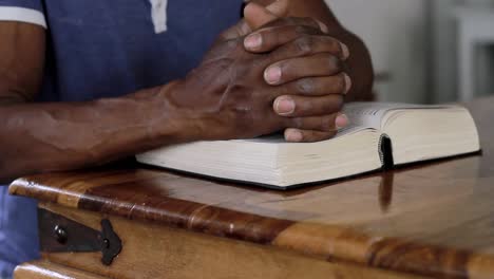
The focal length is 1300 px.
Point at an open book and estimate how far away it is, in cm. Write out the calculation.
Position in the image: (337, 153)
Opposite edges: (140, 160), (473, 128)
Size in pixels = √((473 − 140)² + (160 − 128)²) = 335 px
Actual size ≈ 27.7 cm
Distance = focal length × actual size ÷ size in pixels = 1300 × 27.7 ÷ 335 = 107.5 cm
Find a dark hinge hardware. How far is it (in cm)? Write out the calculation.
Position in the image: (77, 237)
Opposite edges: (39, 227), (121, 247)
Size in pixels = √((121 − 39)² + (247 − 227)²) = 84 px
Actual size ≈ 6.9 cm
Distance = focal length × actual size ÷ size in pixels = 1300 × 6.9 ÷ 84 = 106.8 cm
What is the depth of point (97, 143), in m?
1.125
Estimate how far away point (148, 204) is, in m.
0.973
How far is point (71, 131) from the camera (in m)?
1.138
